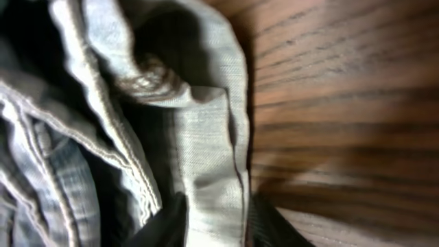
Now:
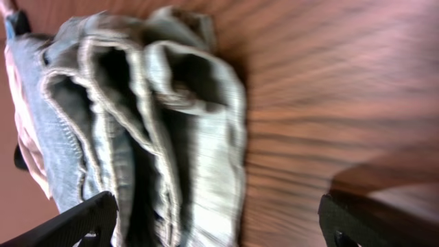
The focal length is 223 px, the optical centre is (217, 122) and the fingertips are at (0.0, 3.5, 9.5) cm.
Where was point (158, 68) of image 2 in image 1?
[106, 27]
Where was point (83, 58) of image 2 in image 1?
out of view
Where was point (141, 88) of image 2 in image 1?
[85, 68]
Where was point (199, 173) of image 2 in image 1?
[186, 187]
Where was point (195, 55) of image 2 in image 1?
[172, 3]
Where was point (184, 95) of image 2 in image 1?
[157, 75]
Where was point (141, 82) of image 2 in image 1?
[83, 58]
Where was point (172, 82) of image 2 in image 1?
[134, 53]
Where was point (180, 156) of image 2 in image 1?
[155, 167]
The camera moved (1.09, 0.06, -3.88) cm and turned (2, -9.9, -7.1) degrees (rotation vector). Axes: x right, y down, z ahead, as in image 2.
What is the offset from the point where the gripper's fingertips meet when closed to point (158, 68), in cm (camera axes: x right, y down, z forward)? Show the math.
In image 1: (106, 27)
Lens distortion: small
Corrected for the turn = (106, 27) rotated by (-2, 9.9, 7.1) degrees = (163, 32)
Shift in y = 32 - 68 = -36 px
Pixels from centre = 32 - 122 = -90 px
Depth = (focal length * move down - pixels from centre * move ahead) / shift = (223 * 0.06 - (-90) * (-3.88)) / (-36) = (13.38 - 349.2) / (-36) = -335.82 / (-36) = 9.3 cm
Right of the camera = (x - centre x) * depth / focal length = (158 - 217) * 9.3 / 223 = -2.5 cm
Down from the camera = (y - centre y) * depth / focal length = (68 - 122) * 9.3 / 223 = -2.3 cm
From the fingertips = (right, down, depth) - fingertips = (-2.5, -2.3, 9.3) - (0.0, 3.5, 9.5) = (-2.5, -5.8, -0.2) cm
Would the fingertips close on that exact spot? no
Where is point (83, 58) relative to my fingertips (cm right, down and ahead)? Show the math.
In image 1: out of view, so can't triangulate
Depth ~ 10.3 cm
Right of the camera = (x - centre x) * depth / focal length = (83 - 217) * 10.3 / 223 = -6.2 cm
Down from the camera = (y - centre y) * depth / focal length = (58 - 122) * 10.3 / 223 = -3.0 cm
From the fingertips = (right, down, depth) - fingertips = (-6.2, -3.0, 10.3) - (0.0, 3.5, 9.5) = (-6.2, -6.5, 0.8) cm
Would the fingertips close on that exact spot? no
